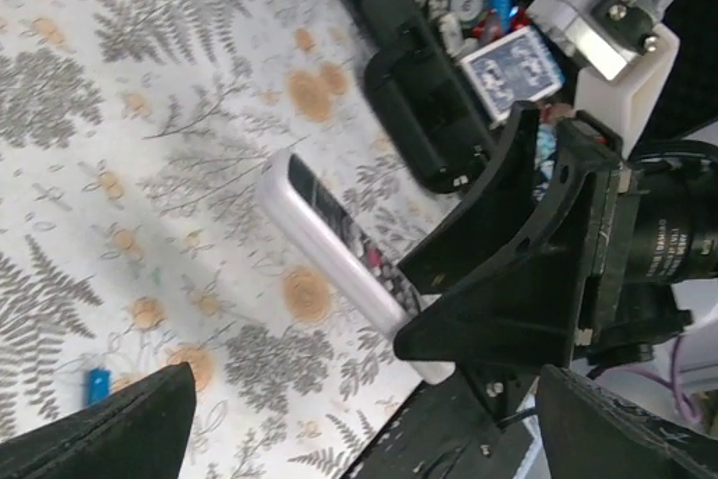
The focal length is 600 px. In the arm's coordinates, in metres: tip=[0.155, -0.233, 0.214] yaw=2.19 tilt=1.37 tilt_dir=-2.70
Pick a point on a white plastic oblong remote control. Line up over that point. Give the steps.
White plastic oblong remote control: at (309, 215)
Where the gripper would land: (84, 475)
Offset right in the picture ≈ 0.026 m
Offset up in the picture ≈ 0.092 m
Picture right, in the arm's axes = (cos(yaw), sin(yaw)) = (cos(2.19), sin(2.19)) = (-0.580, 0.814)
Picture up, in the arm's axes = (-sin(yaw), cos(yaw)) = (-0.814, -0.580)
Move = offset right · picture right + offset up · picture up = 0.026 · (-0.580, 0.814) + 0.092 · (-0.814, -0.580) = (-0.090, -0.032) m
New position = tip + move = (0.155, -0.233) + (-0.090, -0.032) = (0.065, -0.265) m
Distance to move = √((-0.090)² + (-0.032)²) = 0.096 m
Already lined up (within 0.02 m)? 0.096 ≥ 0.02, so no
